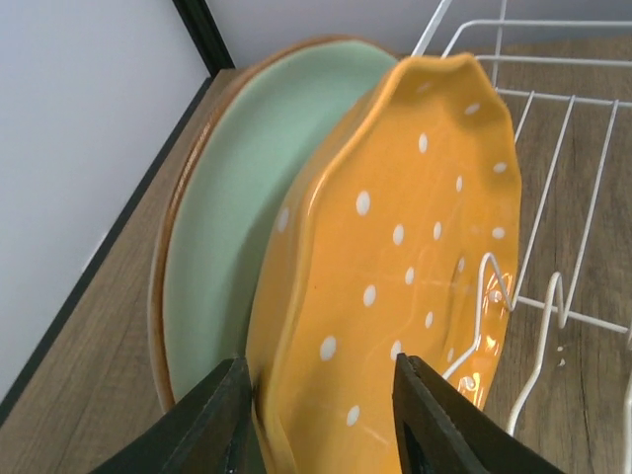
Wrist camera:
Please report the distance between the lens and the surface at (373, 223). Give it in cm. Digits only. 13.5
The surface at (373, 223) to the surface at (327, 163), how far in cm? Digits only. 4.3
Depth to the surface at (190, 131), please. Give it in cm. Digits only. 46.7
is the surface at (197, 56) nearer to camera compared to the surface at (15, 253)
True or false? False
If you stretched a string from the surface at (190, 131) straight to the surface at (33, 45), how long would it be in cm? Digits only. 16.5
